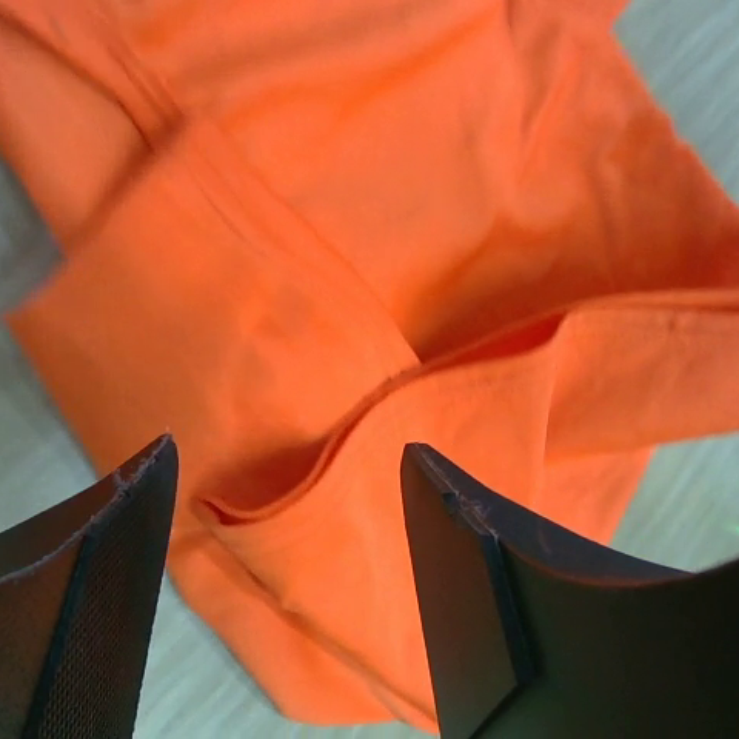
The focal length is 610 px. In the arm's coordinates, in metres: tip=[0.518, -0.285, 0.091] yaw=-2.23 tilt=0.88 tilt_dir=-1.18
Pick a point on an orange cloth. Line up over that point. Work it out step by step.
Orange cloth: at (357, 230)
Spot straight below the gripper: (223, 416)
Gap right in the picture ≈ 0.067 m
Gap up in the picture ≈ 0.061 m
Picture right, in the arm's axes = (cos(yaw), sin(yaw)) = (cos(-2.23), sin(-2.23)) = (-0.612, -0.790)
Picture up, in the arm's axes = (-sin(yaw), cos(yaw)) = (0.790, -0.612)
Move = gap right × picture right + gap up × picture up = 0.067 × (-0.612, -0.790) + 0.061 × (0.790, -0.612) = (0.007, -0.090) m
New position = tip + move = (0.518, -0.285) + (0.007, -0.090) = (0.525, -0.375) m
Distance to move = √(0.007² + (-0.090)²) = 0.090 m
Lined up to begin with (within 0.02 m)? 0.090 ≥ 0.02, so no
